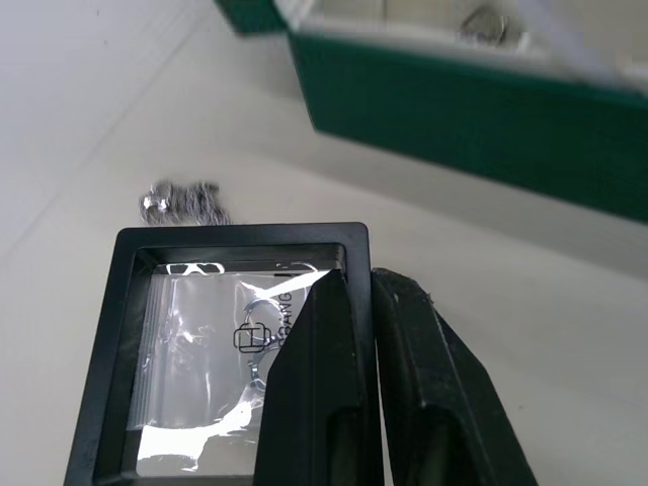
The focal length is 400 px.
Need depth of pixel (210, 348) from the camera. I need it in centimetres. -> 9.8 cm
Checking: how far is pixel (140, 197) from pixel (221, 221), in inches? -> 2.1 in
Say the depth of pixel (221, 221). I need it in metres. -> 0.197 m
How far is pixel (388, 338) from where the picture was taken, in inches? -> 2.9 in
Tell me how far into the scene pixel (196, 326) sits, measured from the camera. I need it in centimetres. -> 10.0 cm
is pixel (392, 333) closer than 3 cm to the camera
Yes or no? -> no
